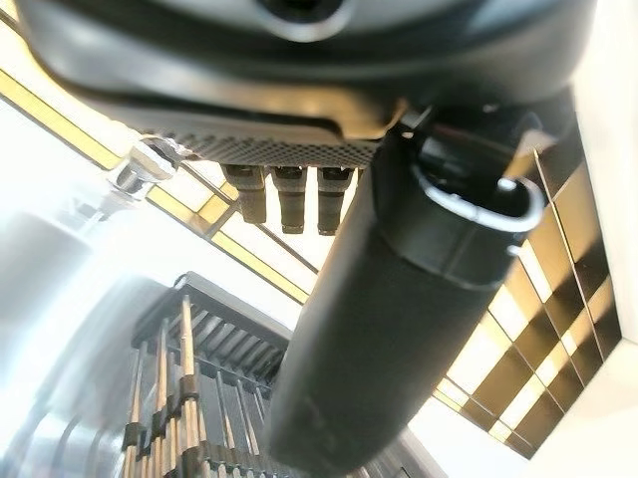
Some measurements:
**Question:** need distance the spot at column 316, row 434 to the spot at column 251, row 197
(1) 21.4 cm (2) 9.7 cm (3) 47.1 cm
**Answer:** (2)

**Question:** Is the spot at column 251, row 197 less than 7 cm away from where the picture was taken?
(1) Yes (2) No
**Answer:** (2)

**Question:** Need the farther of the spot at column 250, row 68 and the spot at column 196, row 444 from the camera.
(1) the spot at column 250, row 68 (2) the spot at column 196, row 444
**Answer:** (2)

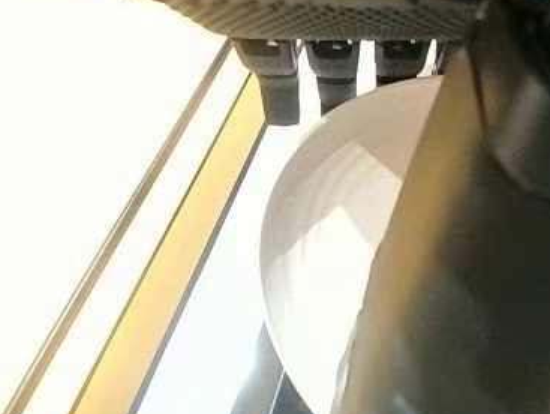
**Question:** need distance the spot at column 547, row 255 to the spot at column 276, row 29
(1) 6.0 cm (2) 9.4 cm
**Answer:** (1)

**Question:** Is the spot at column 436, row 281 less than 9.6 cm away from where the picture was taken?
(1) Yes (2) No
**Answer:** (1)

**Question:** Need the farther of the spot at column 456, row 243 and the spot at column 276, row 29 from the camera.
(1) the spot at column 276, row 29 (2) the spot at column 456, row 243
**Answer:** (1)

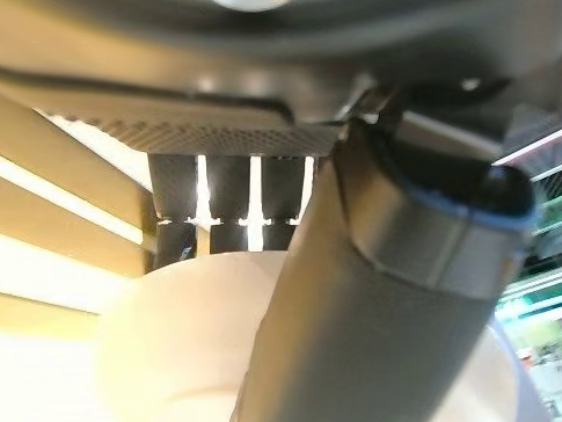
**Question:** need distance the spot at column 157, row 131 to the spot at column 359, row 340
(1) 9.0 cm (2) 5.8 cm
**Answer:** (2)

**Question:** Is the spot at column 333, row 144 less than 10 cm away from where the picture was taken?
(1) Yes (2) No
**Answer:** (1)

